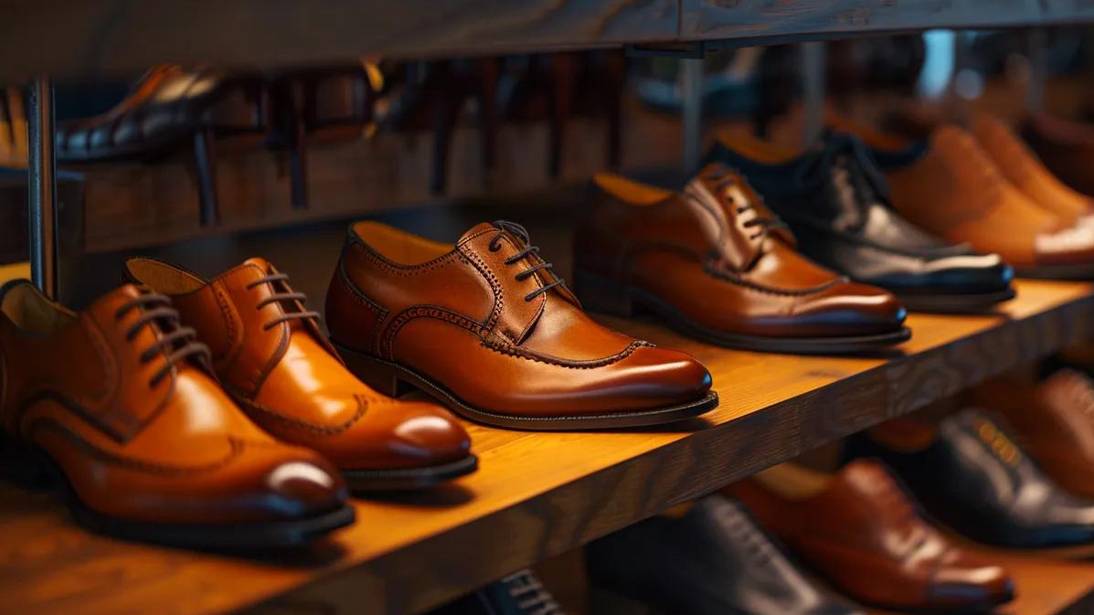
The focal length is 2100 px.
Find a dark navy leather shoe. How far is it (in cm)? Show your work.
Pixel: (863, 225)
Edge pixels: (721, 134), (998, 302)
Size in pixels = √((998 − 721)² + (302 − 134)²) = 324 px
Real size ≈ 29.7 cm
Distance = focal length × real size ÷ size in pixels = 2100 × 29.7 ÷ 324 = 192.5 cm
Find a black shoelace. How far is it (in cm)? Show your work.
Pixel: (165, 336)
Edge pixels: (134, 298), (183, 360)
Size in pixels = √((183 − 134)² + (360 − 298)²) = 79 px
Real size ≈ 5.0 cm
Distance = focal length × real size ÷ size in pixels = 2100 × 5.0 ÷ 79 = 132.9 cm
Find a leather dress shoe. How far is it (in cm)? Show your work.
Pixel: (498, 336)
Edge pixels: (333, 278), (711, 408)
Size in pixels = √((711 − 333)² + (408 − 278)²) = 400 px
Real size ≈ 28.4 cm
Distance = focal length × real size ÷ size in pixels = 2100 × 28.4 ÷ 400 = 149.1 cm
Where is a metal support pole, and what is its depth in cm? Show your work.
Pixel: (41, 188)
Edge pixels: (38, 79), (47, 295)
Size in pixels = √((47 − 38)² + (295 − 79)²) = 216 px
Real size ≈ 16.1 cm
Distance = focal length × real size ÷ size in pixels = 2100 × 16.1 ÷ 216 = 156.5 cm
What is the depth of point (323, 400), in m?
1.355
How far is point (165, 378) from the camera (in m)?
1.305
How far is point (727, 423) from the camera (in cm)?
150.8
